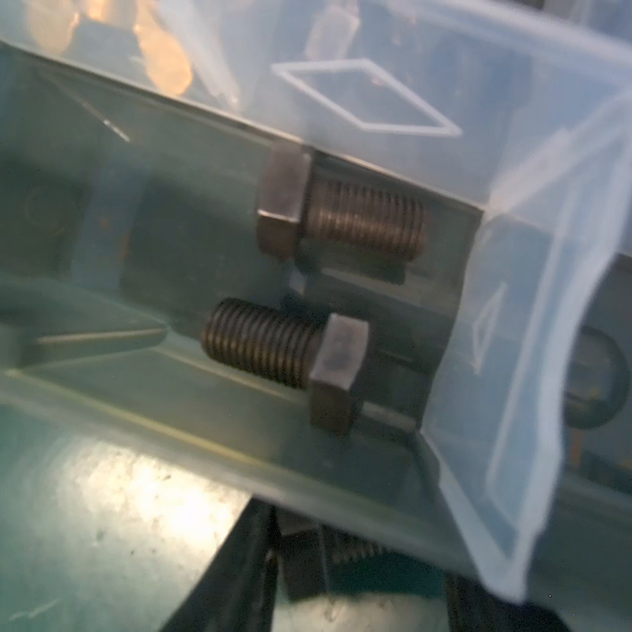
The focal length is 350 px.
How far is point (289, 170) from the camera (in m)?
0.080
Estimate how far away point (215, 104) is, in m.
0.098
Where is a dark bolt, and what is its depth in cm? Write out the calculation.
Position in the image: (308, 205)
Edges: (258, 190), (421, 251)
Span in the image = √((421 − 258)² + (251 − 190)²) = 174 px
Physical span ≈ 4.1 cm
Depth = focal length × physical span / span in the image = 350 × 4.1 / 174 = 8.2 cm
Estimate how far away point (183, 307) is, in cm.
10.0
